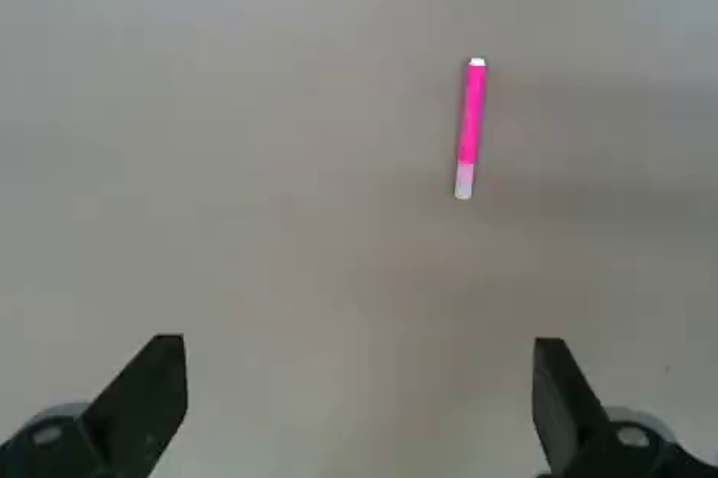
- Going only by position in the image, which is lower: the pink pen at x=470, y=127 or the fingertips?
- the fingertips
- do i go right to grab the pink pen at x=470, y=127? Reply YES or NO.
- YES
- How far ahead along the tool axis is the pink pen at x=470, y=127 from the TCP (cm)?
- 40.1 centimeters
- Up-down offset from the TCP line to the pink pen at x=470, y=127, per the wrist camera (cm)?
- up: 2.5 centimeters
